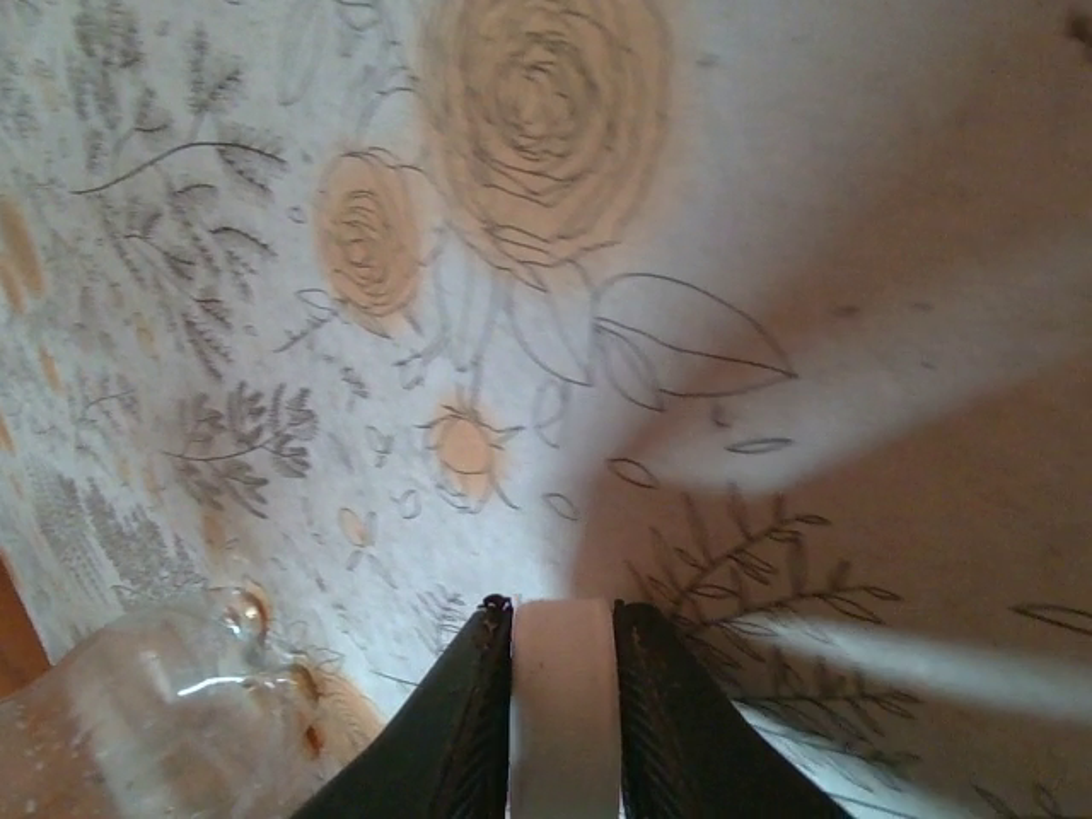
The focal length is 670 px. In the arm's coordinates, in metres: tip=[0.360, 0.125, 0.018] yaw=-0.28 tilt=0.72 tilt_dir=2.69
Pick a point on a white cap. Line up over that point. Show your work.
White cap: at (563, 719)
Spot straight below the gripper: (595, 612)
Offset right in the picture ≈ 0.012 m (as if seen from straight overhead; perspective puts the point's pixel left of the landing spot)
Offset up in the picture ≈ 0.003 m
Picture right, in the arm's axes = (cos(yaw), sin(yaw)) = (cos(-0.28), sin(-0.28)) = (0.961, -0.276)
Picture up, in the arm's axes = (-sin(yaw), cos(yaw)) = (0.276, 0.961)
Move = offset right × picture right + offset up × picture up = 0.012 × (0.961, -0.276) + 0.003 × (0.276, 0.961) = (0.012, 0.000) m
Goal = tip + move = (0.360, 0.125) + (0.012, 0.000) = (0.372, 0.125) m
Length of the move = √(0.012² + 0.000²) = 0.012 m
Lined up to begin with (within 0.02 m)? 0.012 < 0.02, so yes
